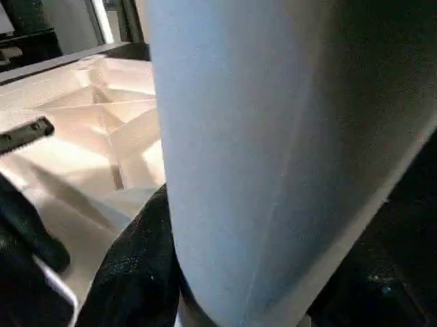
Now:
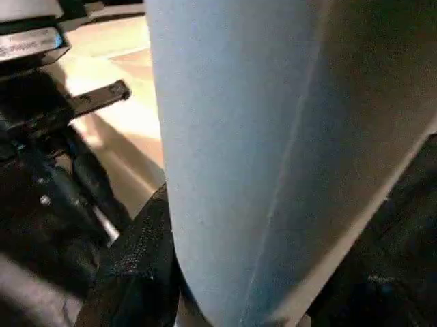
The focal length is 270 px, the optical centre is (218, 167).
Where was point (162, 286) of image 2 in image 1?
on the gripper
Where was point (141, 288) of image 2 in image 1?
on the gripper
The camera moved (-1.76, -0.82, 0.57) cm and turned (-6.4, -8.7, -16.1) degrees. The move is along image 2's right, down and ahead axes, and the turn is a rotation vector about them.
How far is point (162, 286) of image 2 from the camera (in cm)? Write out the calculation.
Match in image 1: it moves with the camera, so can't triangulate
Depth by eye: about 6.9 cm
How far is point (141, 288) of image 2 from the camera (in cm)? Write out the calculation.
Match in image 1: it moves with the camera, so can't triangulate
Depth by eye: about 6.6 cm
